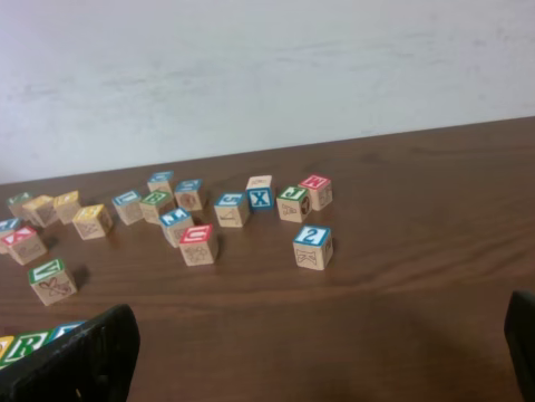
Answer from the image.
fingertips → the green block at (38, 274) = 15 in.
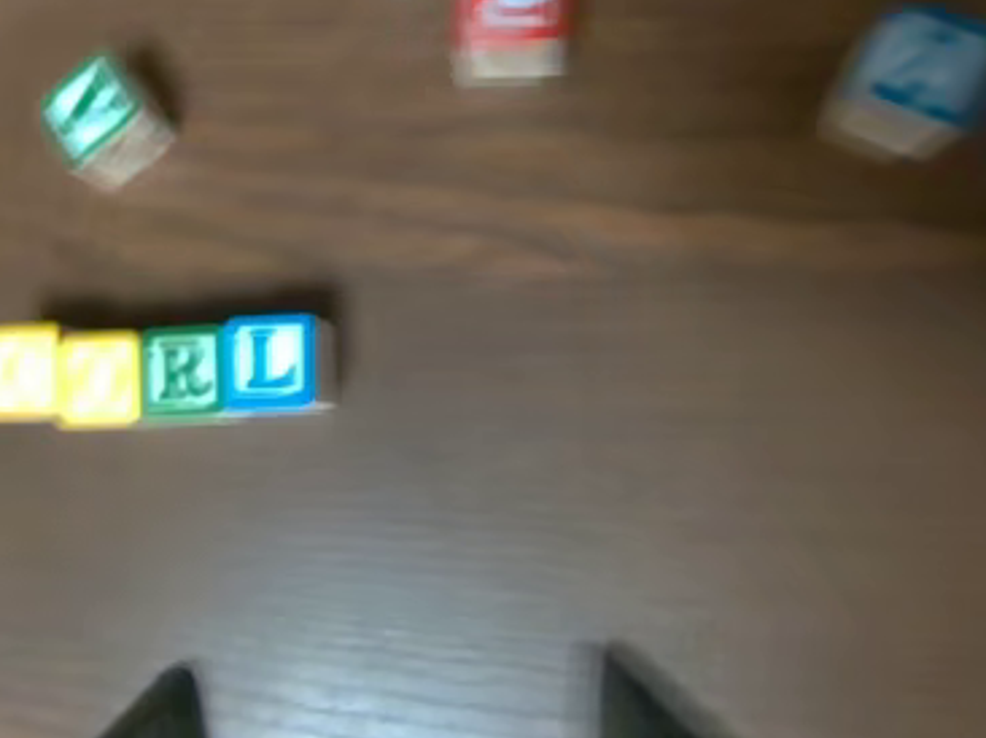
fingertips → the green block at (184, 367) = 8 in.
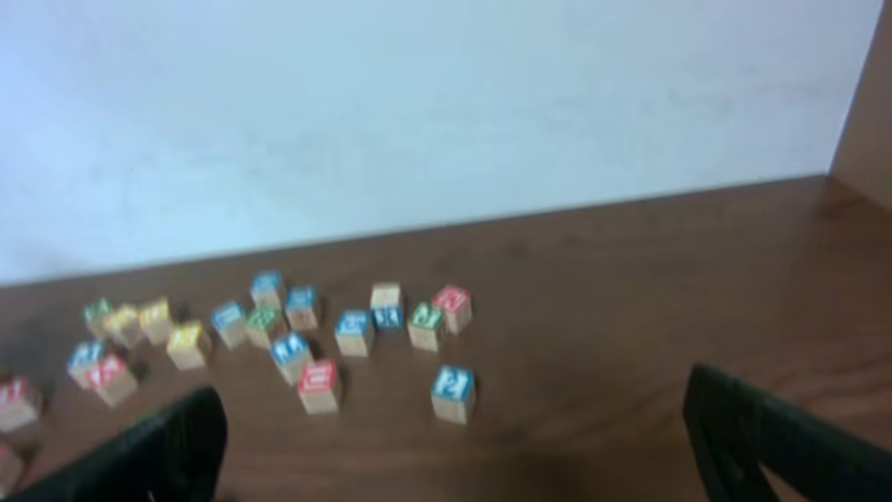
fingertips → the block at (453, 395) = 11 in.
